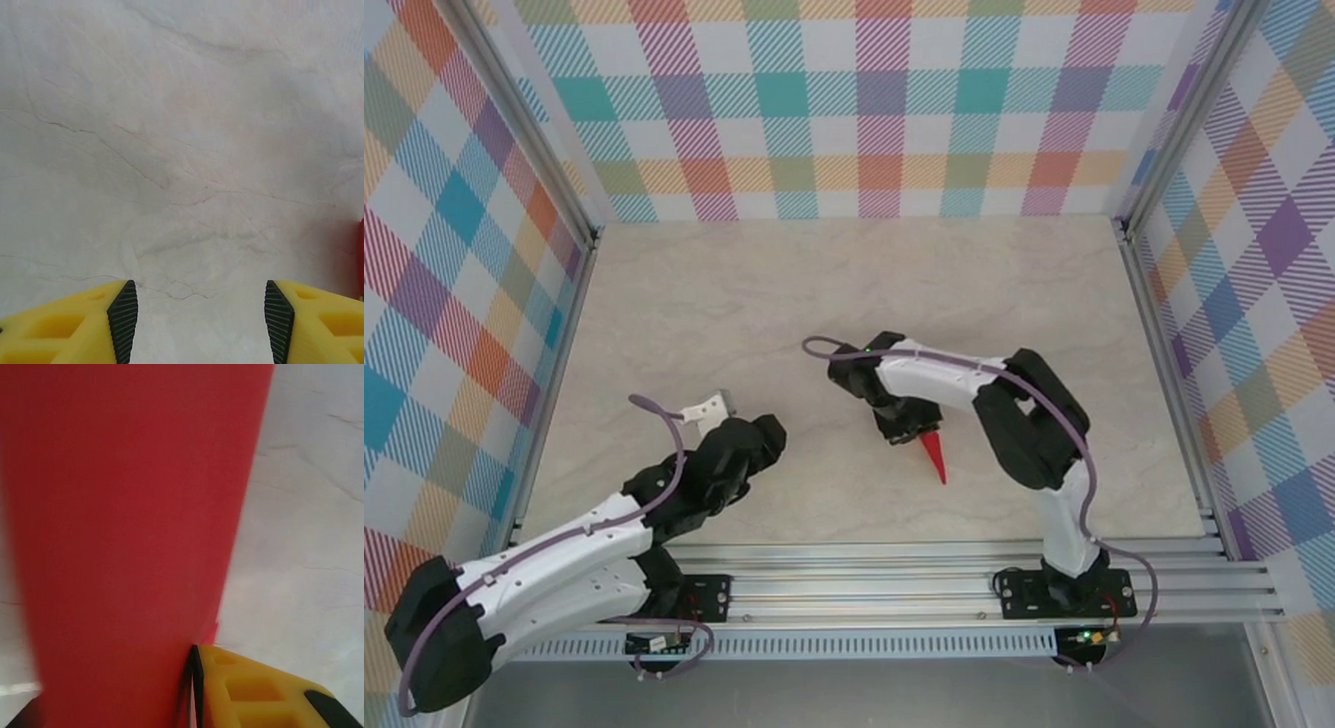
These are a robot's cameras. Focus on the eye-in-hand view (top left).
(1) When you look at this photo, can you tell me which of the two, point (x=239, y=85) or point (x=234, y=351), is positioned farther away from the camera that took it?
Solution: Point (x=239, y=85)
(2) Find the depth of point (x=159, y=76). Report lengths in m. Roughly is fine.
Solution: 0.24 meters
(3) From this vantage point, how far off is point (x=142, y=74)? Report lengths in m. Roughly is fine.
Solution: 0.23 meters
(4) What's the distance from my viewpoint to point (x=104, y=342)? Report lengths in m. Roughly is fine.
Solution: 0.07 meters
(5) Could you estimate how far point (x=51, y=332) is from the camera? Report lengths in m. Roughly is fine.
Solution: 0.07 meters
